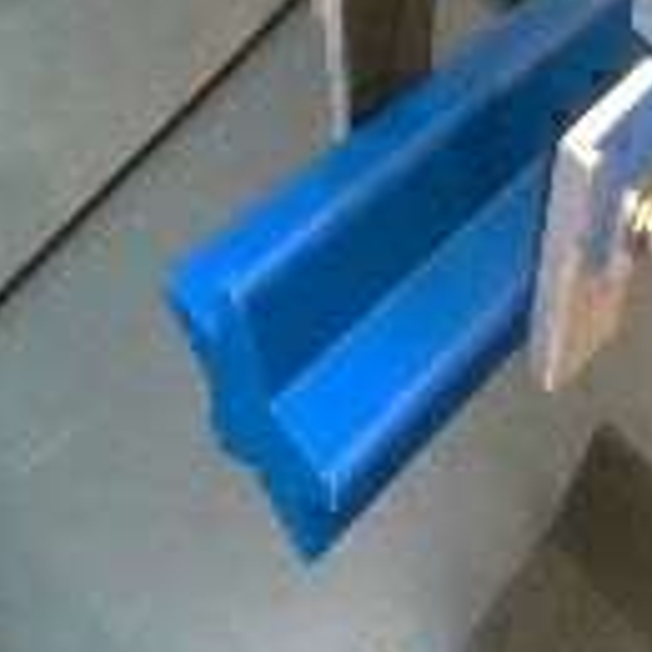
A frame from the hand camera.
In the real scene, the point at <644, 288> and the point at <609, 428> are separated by 79 millimetres, point to point.
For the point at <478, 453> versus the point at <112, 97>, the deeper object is the point at <112, 97>.
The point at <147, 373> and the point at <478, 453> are 153 millimetres apart.
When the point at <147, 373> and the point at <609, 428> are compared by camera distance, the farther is the point at <147, 373>.
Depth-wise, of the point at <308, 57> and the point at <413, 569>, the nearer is the point at <413, 569>.
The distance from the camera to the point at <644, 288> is 323 millimetres.
